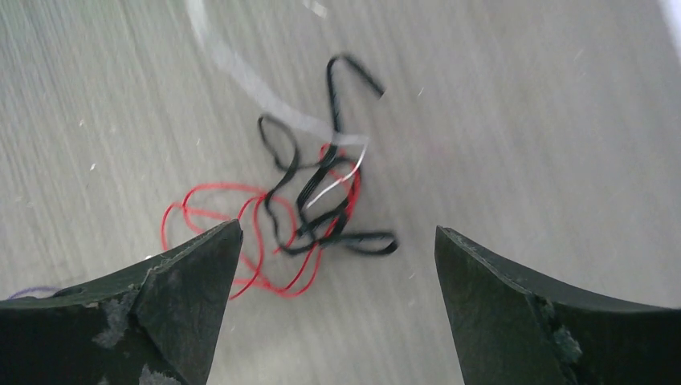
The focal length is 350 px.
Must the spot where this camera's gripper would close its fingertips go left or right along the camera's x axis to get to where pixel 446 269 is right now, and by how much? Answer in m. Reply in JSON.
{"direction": "right", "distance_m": 0.043}

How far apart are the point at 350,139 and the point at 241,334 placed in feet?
0.57

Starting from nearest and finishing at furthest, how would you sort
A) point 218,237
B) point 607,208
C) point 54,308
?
point 54,308 < point 218,237 < point 607,208

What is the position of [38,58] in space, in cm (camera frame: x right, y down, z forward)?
(-22.8, -10.1, 25.8)

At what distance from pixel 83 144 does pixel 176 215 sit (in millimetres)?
87

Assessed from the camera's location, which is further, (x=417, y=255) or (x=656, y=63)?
(x=656, y=63)

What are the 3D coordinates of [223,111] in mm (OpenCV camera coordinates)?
(-94, -65, 273)

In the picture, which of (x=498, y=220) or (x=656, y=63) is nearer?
(x=498, y=220)

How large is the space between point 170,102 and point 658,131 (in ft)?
1.42

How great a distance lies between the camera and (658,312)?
0.148 feet

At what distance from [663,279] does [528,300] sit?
1.148 ft

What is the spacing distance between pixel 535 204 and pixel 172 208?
301 mm

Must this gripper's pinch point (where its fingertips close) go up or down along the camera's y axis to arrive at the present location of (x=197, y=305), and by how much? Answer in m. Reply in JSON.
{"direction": "down", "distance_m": 0.018}

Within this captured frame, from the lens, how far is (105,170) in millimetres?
259

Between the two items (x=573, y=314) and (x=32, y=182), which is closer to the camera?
(x=573, y=314)

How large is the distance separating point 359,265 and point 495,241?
119 mm

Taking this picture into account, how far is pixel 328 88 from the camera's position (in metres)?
0.28

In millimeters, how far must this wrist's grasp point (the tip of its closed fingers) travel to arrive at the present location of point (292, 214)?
130

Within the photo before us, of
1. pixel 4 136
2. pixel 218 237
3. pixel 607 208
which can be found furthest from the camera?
pixel 607 208

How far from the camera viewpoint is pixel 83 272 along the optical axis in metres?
0.25

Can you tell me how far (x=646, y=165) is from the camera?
12.55 inches

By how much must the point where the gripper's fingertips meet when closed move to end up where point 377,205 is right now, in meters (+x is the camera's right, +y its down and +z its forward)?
(0.032, -0.007, 0.135)

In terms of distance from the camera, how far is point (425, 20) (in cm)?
30.1

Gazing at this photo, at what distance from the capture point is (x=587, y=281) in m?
0.30

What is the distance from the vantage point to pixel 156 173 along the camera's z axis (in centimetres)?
26.4

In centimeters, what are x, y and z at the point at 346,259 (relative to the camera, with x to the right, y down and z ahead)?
(0.3, 5.3, 27.8)

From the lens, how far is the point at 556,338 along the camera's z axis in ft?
0.22
